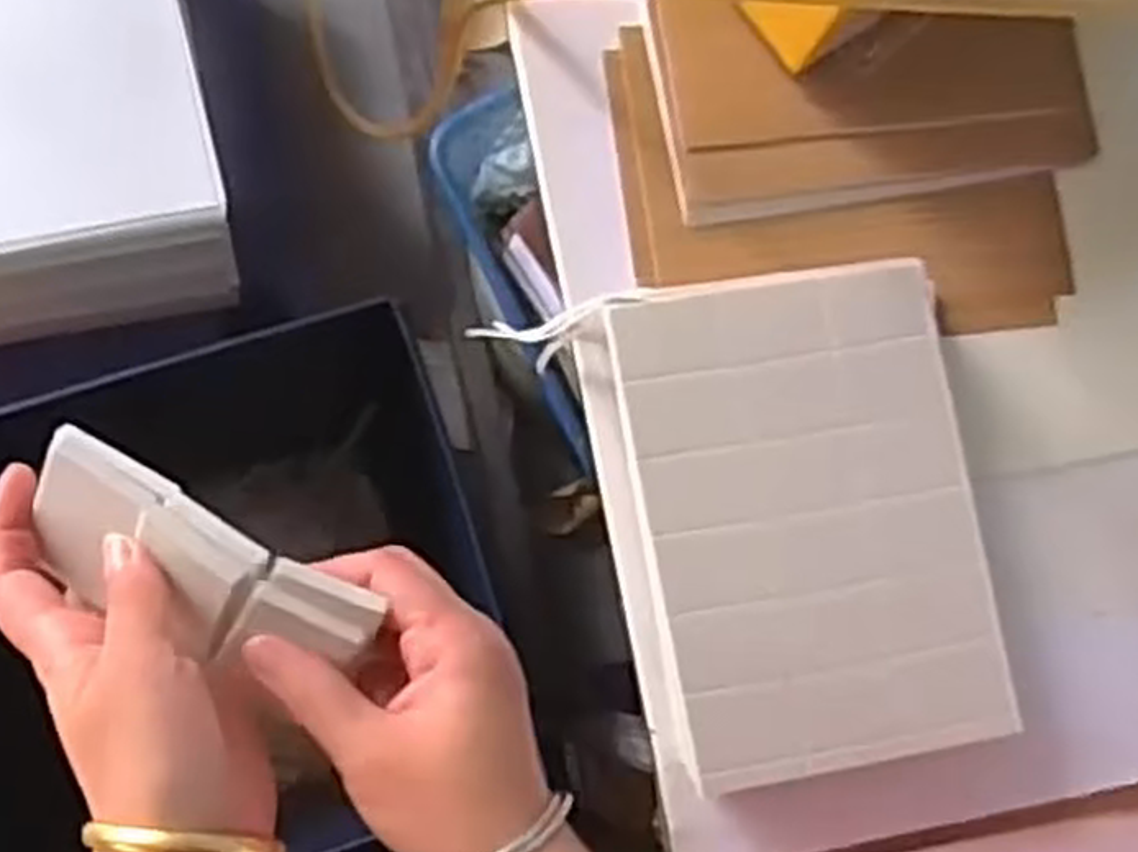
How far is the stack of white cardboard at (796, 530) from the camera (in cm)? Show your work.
Endpoints: (745, 279), (851, 770)
Physical span ≈ 25.1 cm
Span in the image = √((851 − 745)² + (770 − 279)²) = 502 px
Focal length ≈ 1260 px
Depth = focal length × physical span ÷ span in the image = 1260 × 25.1 ÷ 502 = 63.0 cm
